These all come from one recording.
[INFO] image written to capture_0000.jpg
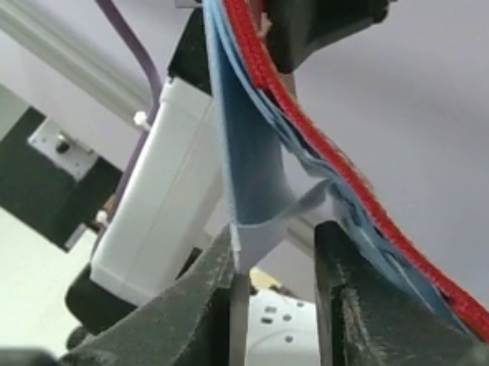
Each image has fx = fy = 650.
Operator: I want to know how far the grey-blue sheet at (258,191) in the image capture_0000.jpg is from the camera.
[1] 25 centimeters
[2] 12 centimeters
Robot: [2]
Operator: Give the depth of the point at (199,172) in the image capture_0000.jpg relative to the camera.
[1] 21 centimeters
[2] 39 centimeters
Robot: [2]
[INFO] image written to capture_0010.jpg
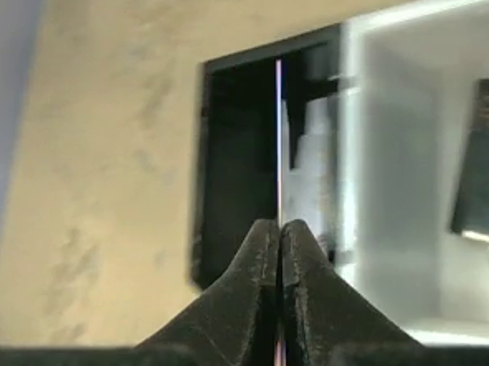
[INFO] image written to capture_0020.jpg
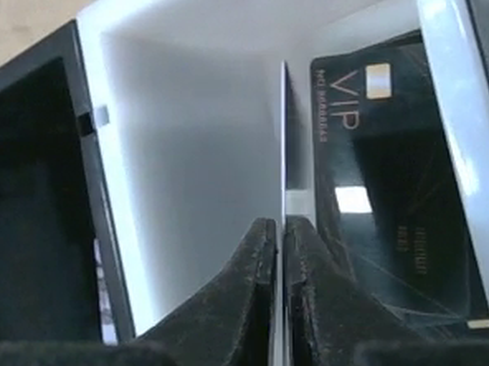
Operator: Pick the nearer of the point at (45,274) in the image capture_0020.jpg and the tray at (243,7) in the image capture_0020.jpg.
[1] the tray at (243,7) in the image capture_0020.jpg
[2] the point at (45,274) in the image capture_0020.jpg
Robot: [1]
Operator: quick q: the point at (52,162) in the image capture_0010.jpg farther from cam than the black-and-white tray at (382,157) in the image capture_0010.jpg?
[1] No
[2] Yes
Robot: [2]
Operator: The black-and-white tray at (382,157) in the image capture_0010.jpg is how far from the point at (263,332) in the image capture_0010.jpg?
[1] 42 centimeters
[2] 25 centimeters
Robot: [2]
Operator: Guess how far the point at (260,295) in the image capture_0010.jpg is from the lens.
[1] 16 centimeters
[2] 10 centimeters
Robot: [2]
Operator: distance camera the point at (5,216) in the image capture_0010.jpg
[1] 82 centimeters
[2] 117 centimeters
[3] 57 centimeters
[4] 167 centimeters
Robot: [1]
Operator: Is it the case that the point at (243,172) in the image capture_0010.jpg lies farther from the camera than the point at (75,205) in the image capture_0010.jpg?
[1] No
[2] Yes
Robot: [1]
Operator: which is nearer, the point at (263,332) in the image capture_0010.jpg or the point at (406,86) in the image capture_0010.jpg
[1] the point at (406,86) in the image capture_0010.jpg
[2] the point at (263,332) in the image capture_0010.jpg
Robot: [2]
